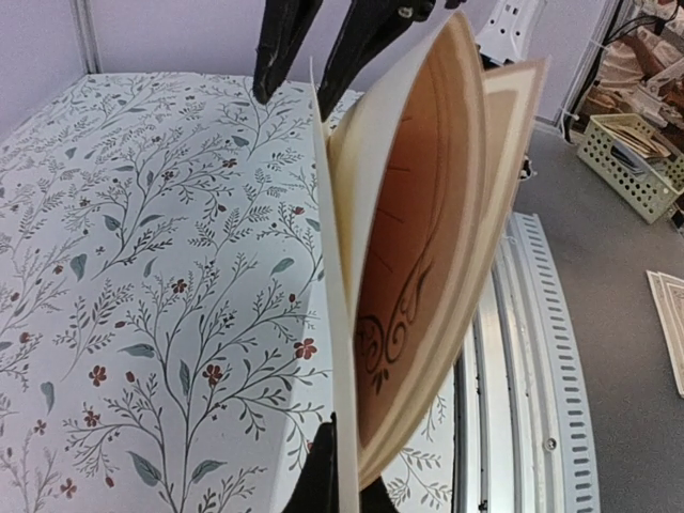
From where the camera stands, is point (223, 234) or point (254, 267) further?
point (223, 234)

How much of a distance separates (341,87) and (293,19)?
35 millimetres

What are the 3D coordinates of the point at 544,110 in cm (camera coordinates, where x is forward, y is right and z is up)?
(61.7, 41.3, 28.4)

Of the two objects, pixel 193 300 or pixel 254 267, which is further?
pixel 254 267

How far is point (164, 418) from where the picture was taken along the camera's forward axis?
22.1 cm

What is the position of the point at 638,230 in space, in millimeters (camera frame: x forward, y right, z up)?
(441, 473, 34)

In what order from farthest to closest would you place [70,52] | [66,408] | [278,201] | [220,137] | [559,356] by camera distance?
[70,52] > [220,137] > [278,201] > [559,356] > [66,408]

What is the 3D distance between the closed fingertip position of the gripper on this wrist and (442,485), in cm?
17.9

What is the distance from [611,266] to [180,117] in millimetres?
631

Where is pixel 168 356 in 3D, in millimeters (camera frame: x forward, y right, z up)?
(253, -131, -81)

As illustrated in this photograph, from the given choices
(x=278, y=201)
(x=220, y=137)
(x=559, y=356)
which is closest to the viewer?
(x=559, y=356)

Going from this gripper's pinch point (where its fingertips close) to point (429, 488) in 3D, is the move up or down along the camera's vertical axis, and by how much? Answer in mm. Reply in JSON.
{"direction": "down", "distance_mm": 112}

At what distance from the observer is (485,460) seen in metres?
0.23

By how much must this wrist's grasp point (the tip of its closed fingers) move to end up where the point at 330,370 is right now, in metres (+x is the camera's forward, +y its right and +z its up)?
(0.170, -0.006, -0.037)

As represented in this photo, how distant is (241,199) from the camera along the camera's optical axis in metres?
0.37

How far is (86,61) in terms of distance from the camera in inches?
23.63

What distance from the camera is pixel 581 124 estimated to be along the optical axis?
59.1 cm

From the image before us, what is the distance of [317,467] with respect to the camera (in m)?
0.07

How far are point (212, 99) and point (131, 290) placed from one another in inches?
14.12

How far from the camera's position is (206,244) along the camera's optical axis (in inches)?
12.95

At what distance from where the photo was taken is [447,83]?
66 millimetres

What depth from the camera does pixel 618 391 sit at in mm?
266

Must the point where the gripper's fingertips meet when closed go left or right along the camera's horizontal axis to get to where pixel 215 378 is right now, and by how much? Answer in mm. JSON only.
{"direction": "left", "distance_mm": 92}

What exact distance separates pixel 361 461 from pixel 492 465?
21.9 centimetres

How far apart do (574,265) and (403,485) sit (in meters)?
0.32

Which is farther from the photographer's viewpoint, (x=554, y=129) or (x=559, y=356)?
(x=554, y=129)

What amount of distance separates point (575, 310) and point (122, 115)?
66.2cm
